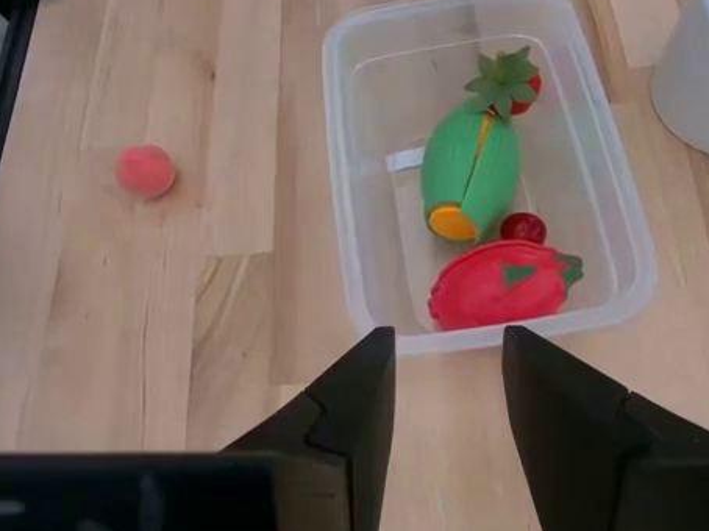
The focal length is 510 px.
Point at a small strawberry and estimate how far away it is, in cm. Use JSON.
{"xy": [503, 86], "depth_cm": 26.5}
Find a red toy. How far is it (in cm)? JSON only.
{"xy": [503, 285], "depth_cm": 23.3}
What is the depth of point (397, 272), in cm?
28.7
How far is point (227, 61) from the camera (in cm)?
35.3
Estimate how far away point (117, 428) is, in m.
0.27
